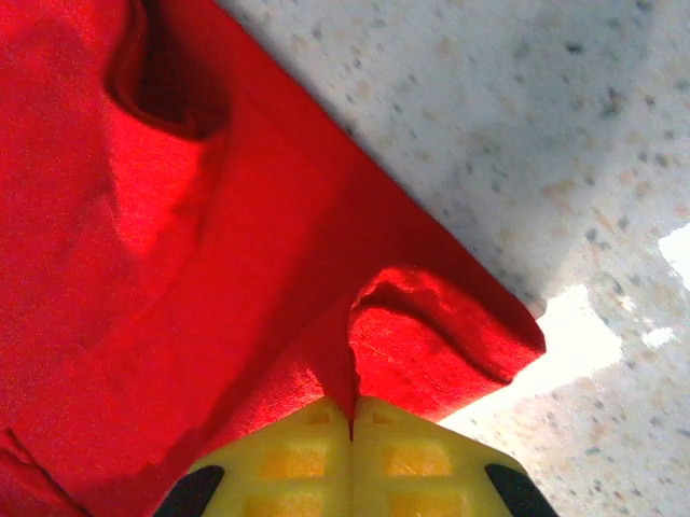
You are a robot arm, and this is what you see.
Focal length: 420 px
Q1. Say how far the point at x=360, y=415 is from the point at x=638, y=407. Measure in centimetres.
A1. 8.8

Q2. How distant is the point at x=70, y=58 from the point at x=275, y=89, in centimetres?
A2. 8.1

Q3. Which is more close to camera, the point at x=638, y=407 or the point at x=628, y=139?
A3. point at x=628, y=139

